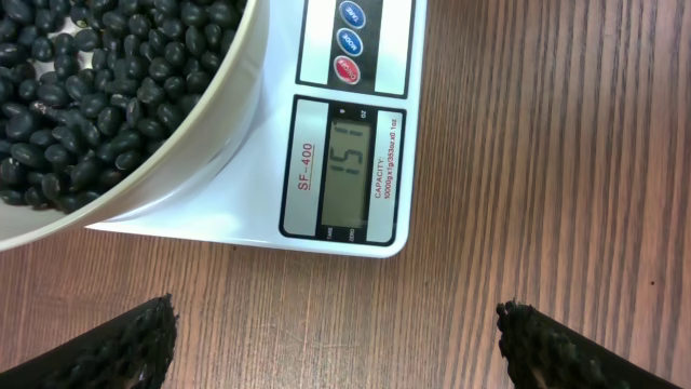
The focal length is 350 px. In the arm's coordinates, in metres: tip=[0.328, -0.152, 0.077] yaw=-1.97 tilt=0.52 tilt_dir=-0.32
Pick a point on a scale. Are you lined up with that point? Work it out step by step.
Scale: at (310, 189)
Going straight down, the gripper lands at: (352, 271)
Gap right in the image ≈ -0.019 m
Gap up in the image ≈ 0.041 m
Image right, in the arm's axes = (cos(yaw), sin(yaw)) = (cos(-1.97), sin(-1.97)) = (-0.389, -0.921)
Image up, in the arm's axes = (-sin(yaw), cos(yaw)) = (0.921, -0.389)
Move = gap right × image right + gap up × image up = -0.019 × (-0.389, -0.921) + 0.041 × (0.921, -0.389) = (0.045, 0.002) m
New position = tip + move = (0.328, -0.152) + (0.045, 0.002) = (0.373, -0.150) m
Length of the move = √(0.045² + 0.002²) = 0.045 m
Lined up (within 0.02 m)? 0.045 ≥ 0.02, so no
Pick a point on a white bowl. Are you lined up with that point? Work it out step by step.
White bowl: at (212, 130)
Going straight down, the gripper lands at: (352, 271)
Gap right in the image ≈ -0.038 m
Gap up in the image ≈ 0.052 m
Image right, in the arm's axes = (cos(yaw), sin(yaw)) = (cos(-1.97), sin(-1.97)) = (-0.389, -0.921)
Image up, in the arm's axes = (-sin(yaw), cos(yaw)) = (0.921, -0.389)
Move = gap right × image right + gap up × image up = -0.038 × (-0.389, -0.921) + 0.052 × (0.921, -0.389) = (0.063, 0.015) m
New position = tip + move = (0.328, -0.152) + (0.063, 0.015) = (0.391, -0.137) m
Length of the move = √(0.063² + 0.015²) = 0.065 m
Lined up (within 0.02 m)? 0.065 ≥ 0.02, so no
